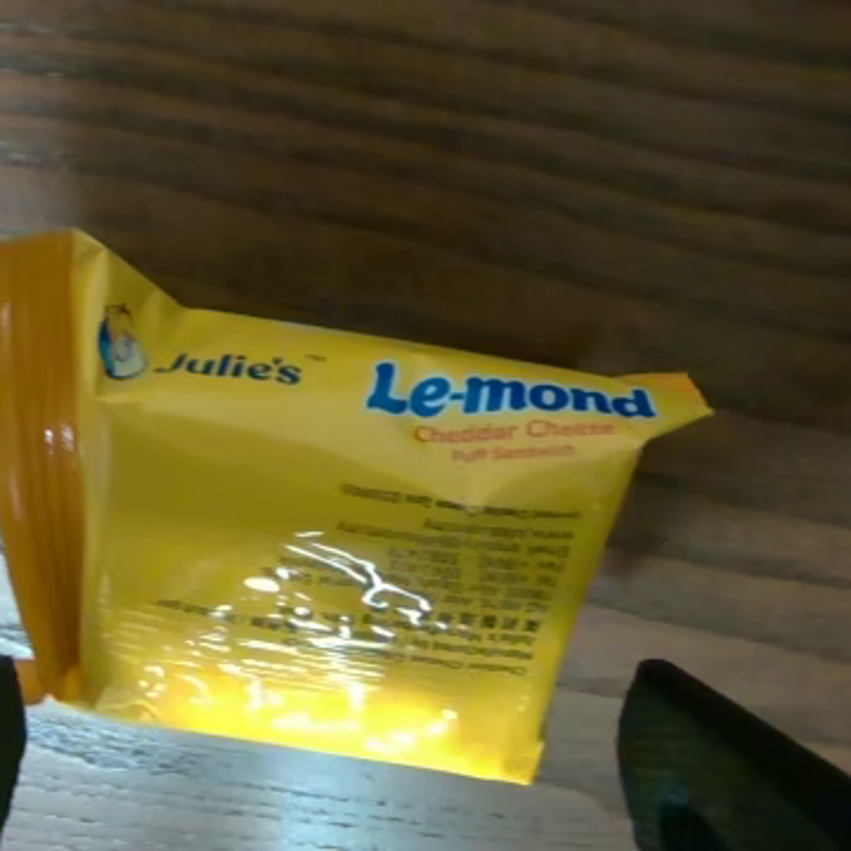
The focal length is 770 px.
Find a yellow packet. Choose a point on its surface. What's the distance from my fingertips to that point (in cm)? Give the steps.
Where the fingertips would meet: pixel (307, 698), depth ≈ 9.5 cm
Yellow packet: pixel (306, 504), depth ≈ 7.8 cm
Ahead = object depth - fingertip depth = 7.8 - 9.5 = -1.7 cm
Right of the fingertips ≈ 0.0 cm
Down from the fingertips ≈ -2.6 cm
Total distance = sqrt(ahead^2 + right^2 + down^2) = sqrt((-1.7)^2 + 0.0^2 + (-2.6)^2) = 3.1 cm
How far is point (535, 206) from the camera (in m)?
0.090
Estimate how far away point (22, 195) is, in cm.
9.2
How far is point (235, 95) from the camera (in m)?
0.087
